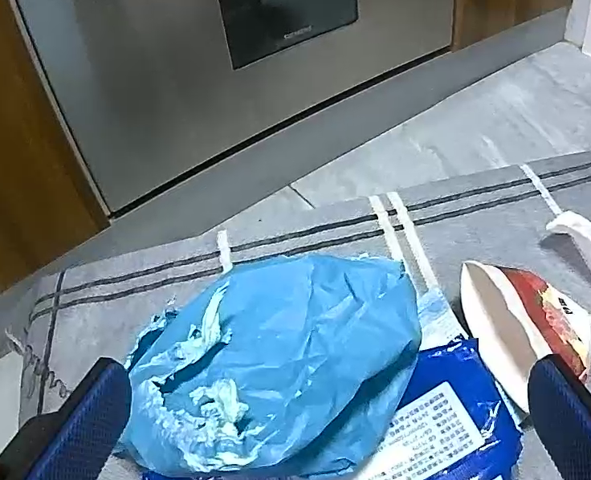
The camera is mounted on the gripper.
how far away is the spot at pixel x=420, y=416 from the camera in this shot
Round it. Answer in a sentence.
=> The estimated depth of the spot at pixel x=420, y=416 from the camera is 21 cm.
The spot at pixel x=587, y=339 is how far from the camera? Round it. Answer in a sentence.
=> The distance between the lens and the spot at pixel x=587, y=339 is 25 cm.
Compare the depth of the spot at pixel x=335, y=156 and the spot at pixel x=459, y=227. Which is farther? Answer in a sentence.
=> Between the spot at pixel x=335, y=156 and the spot at pixel x=459, y=227, the more distant from the lens is the spot at pixel x=335, y=156.
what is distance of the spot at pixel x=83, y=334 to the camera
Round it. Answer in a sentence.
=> The spot at pixel x=83, y=334 lies at roughly 32 cm from the camera.
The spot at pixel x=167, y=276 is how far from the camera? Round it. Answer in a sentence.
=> Measured from the camera, the spot at pixel x=167, y=276 is 35 cm away.
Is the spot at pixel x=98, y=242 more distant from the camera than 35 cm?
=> yes
